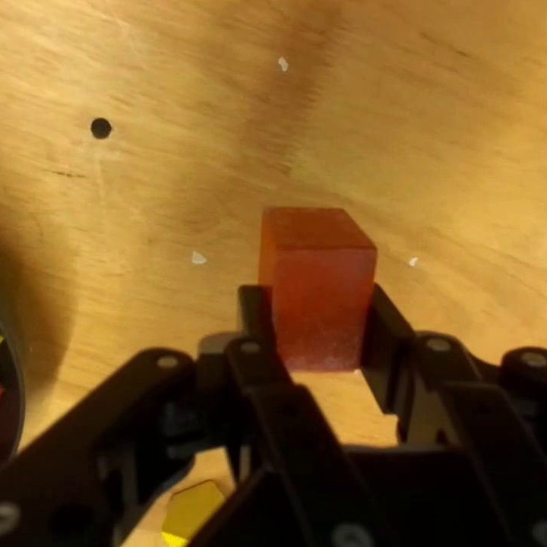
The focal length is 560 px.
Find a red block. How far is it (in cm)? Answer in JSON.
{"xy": [322, 308], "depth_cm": 15.3}
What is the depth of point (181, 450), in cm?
12.0
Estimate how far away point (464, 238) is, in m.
0.284
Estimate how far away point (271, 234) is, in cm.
16.1
